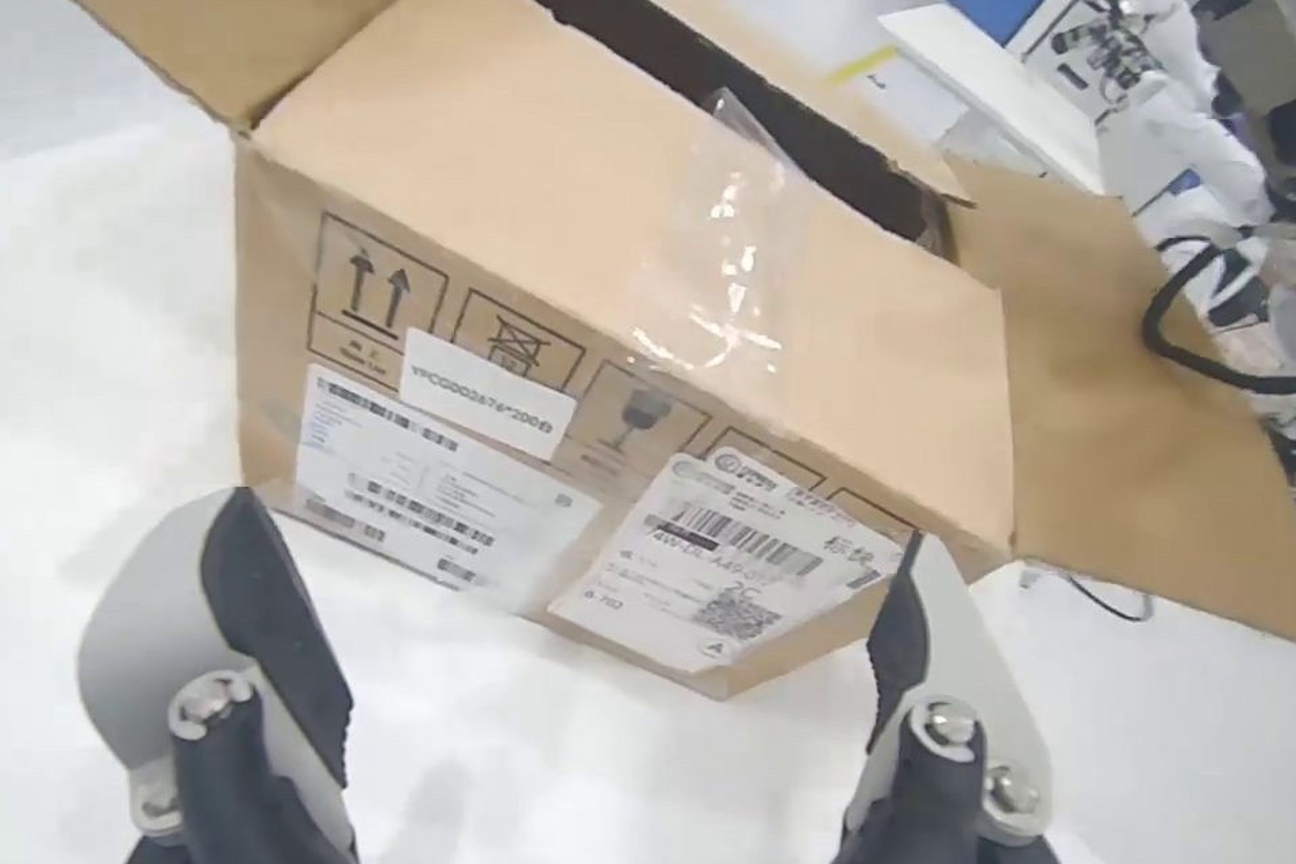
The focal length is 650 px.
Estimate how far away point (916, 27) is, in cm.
140.8
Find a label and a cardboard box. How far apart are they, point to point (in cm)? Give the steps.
Label: at (449, 381), depth ≈ 18.6 cm
Cardboard box: at (456, 84), depth ≈ 17.9 cm
Gap across the image ≈ 8.4 cm
Depth gap = 18.6 - 17.9 = 0.7 cm
Straight-line distance = sqrt(gap across the image^2 + depth gap^2) = sqrt(8.4^2 + 0.7^2) = 8.4 cm
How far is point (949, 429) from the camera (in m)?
0.196
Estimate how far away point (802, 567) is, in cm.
21.4
